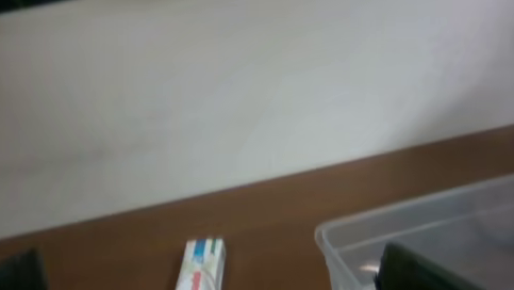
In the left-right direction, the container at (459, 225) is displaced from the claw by 0.26 meters to the right.
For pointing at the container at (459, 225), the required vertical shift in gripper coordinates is down.
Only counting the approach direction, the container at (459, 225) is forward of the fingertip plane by 0.22 meters.
